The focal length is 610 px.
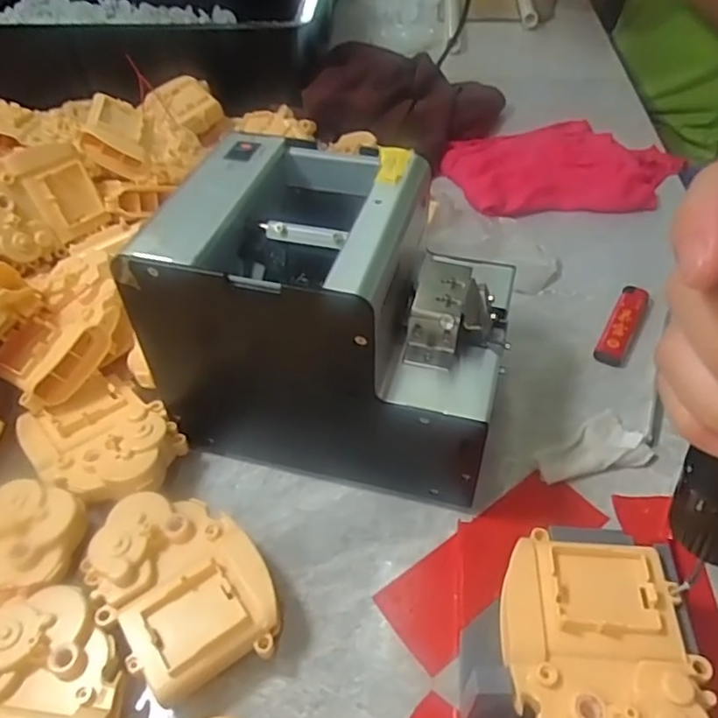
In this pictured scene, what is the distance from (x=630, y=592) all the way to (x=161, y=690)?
0.661 feet

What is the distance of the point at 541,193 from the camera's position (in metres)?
0.551

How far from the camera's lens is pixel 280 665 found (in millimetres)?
293

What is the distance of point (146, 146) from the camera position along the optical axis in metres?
0.504

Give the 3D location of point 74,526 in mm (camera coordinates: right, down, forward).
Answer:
(-148, 87, 318)

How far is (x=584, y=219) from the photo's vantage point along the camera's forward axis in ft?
1.771

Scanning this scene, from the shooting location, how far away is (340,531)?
34.1cm

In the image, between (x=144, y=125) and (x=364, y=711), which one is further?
(x=144, y=125)

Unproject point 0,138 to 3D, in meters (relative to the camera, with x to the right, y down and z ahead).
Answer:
(-0.309, -0.190, 0.529)

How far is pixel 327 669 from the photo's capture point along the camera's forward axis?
29.0 centimetres

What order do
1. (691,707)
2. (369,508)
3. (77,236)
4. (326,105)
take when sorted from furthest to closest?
(326,105) > (77,236) > (369,508) > (691,707)

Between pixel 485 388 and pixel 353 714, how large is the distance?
6.39 inches

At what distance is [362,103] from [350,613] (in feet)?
1.539

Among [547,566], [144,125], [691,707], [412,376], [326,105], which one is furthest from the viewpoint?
[326,105]

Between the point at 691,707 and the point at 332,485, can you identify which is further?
the point at 332,485

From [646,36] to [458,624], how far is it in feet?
2.747

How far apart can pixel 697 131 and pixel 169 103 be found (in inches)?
28.63

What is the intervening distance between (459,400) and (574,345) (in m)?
0.174

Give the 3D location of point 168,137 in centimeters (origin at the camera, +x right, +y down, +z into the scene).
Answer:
(-16.4, -19.0, 52.6)

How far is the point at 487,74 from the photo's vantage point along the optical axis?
75.1 centimetres

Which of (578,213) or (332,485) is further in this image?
(578,213)

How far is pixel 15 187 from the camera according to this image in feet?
1.414

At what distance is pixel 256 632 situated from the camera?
277mm
